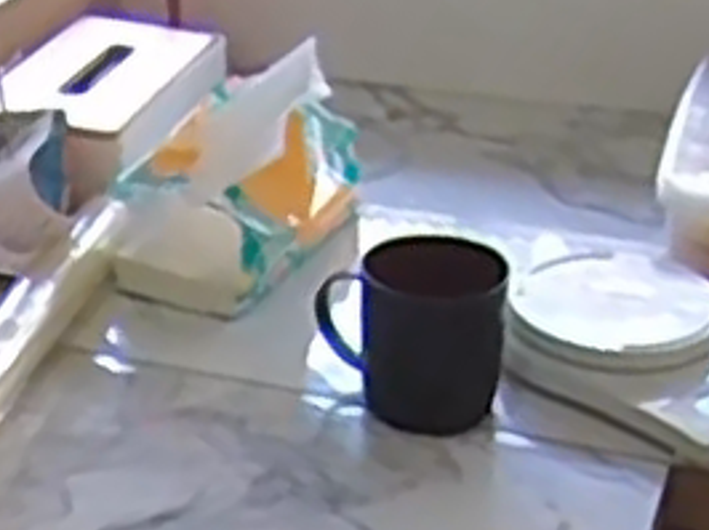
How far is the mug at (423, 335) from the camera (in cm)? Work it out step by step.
Endpoints: (413, 235), (413, 433)
Actual size ≈ 11.8 cm
Size in pixels = 433 − 235 = 198 px
Focal length ≈ 1530 px
Distance from the camera = focal length × actual size / size in pixels = 1530 × 11.8 / 198 = 91.2 cm
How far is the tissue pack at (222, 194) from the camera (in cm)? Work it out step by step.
Endpoints: (115, 281), (330, 93)
Actual size ≈ 20.2 cm
Size in pixels = √((330 − 115)² + (281 − 93)²) = 286 px
Distance from the camera = focal length × actual size / size in pixels = 1530 × 20.2 / 286 = 108.1 cm
